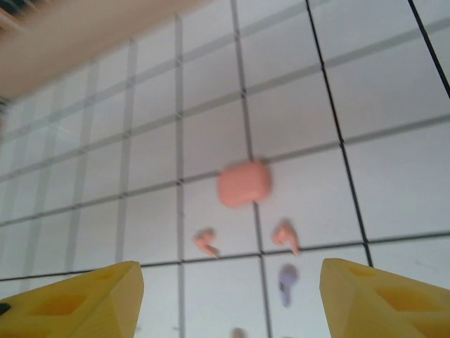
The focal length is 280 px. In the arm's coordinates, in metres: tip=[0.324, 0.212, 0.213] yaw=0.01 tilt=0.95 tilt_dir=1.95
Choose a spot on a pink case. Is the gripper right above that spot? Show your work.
Pink case: pixel (244, 184)
Spot straight below the gripper: (328, 282)
Gap right in the picture ≈ -0.068 m
Gap up in the picture ≈ 0.099 m
Picture right, in the arm's axes = (cos(yaw), sin(yaw)) = (cos(0.01), sin(0.01)) = (1.000, 0.010)
Picture up, in the arm's axes = (-sin(yaw), cos(yaw)) = (-0.010, 1.000)
Move = gap right × picture right + gap up × picture up = -0.068 × (1.000, 0.010) + 0.099 × (-0.010, 1.000) = (-0.069, 0.098) m
New position = tip + move = (0.324, 0.212) + (-0.069, 0.098) = (0.255, 0.310) m
Distance to move = √((-0.069)² + 0.098²) = 0.120 m
Lined up (within 0.02 m)? 0.120 ≥ 0.02, so no
